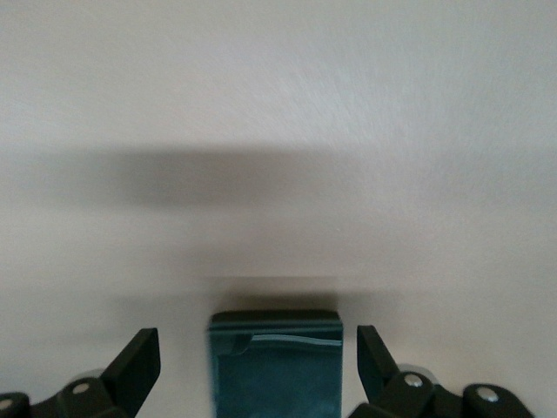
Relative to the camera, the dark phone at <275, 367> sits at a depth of 18cm.
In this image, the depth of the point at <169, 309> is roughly 19cm.
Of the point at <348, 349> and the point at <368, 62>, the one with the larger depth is the point at <348, 349>.
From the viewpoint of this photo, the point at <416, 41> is 16cm away.
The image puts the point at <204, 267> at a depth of 18cm.
